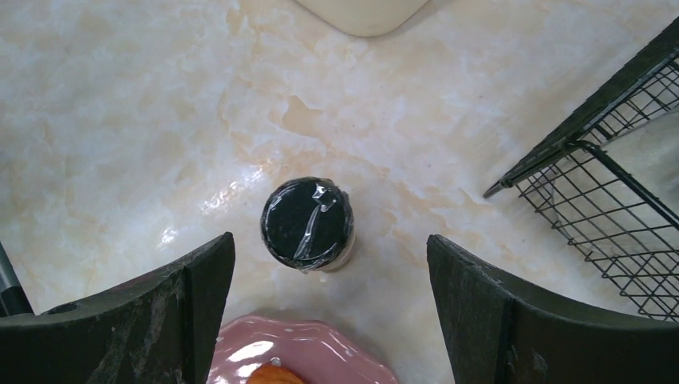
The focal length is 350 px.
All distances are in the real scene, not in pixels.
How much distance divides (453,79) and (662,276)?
0.654 feet

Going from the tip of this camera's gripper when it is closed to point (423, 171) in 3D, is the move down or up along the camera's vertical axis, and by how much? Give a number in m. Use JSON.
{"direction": "up", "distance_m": 0.038}

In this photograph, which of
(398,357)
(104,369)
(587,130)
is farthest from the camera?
(398,357)

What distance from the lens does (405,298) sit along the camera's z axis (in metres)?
0.24

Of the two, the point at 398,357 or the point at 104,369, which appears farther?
the point at 398,357

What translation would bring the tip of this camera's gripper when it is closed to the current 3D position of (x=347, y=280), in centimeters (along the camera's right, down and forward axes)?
(0.9, 4.0, 9.7)

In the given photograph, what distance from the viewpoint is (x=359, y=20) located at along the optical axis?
281mm

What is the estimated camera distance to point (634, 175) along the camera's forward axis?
0.15 meters

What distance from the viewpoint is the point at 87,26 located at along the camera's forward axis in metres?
0.31

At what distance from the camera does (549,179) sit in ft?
0.85

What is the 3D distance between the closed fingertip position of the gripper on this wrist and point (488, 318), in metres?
0.07

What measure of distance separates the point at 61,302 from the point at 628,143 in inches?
14.24

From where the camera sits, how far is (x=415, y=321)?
237 millimetres

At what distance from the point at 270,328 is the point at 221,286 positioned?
109mm

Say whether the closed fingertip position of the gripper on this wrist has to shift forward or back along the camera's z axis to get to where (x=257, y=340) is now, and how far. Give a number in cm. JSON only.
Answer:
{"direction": "forward", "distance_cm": 7.9}

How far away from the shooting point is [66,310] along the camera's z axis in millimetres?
72

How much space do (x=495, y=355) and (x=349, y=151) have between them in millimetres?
200

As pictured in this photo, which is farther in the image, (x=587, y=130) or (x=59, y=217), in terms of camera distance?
(x=59, y=217)

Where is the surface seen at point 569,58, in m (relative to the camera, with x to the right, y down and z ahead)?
(0.189, -0.112, 0.281)

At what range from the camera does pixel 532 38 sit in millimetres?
287

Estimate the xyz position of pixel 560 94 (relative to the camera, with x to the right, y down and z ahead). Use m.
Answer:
(0.176, -0.080, 0.274)

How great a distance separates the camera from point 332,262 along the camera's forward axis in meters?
0.15

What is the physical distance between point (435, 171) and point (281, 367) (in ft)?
0.57

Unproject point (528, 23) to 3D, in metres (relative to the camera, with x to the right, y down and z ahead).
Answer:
(0.160, -0.145, 0.290)

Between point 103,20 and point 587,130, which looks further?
point 103,20

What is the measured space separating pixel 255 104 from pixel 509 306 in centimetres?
25.0

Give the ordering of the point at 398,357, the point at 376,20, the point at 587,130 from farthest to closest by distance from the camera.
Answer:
the point at 376,20, the point at 398,357, the point at 587,130
